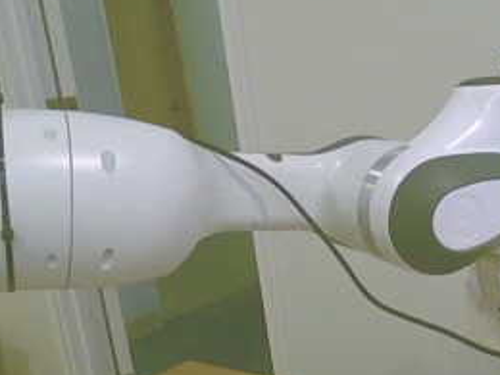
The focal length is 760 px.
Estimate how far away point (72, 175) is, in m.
0.43
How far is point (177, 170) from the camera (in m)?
0.45
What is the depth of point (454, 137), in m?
0.54
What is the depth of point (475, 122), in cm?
54.0
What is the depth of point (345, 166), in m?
0.60
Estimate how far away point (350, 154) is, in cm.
60.5
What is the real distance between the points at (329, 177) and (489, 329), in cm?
21.6
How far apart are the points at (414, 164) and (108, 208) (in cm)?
21.4
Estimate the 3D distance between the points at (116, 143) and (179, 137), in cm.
5.1
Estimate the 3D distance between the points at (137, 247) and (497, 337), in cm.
37.4
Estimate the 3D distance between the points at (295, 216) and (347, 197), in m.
0.05
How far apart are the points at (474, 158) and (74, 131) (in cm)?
26.6
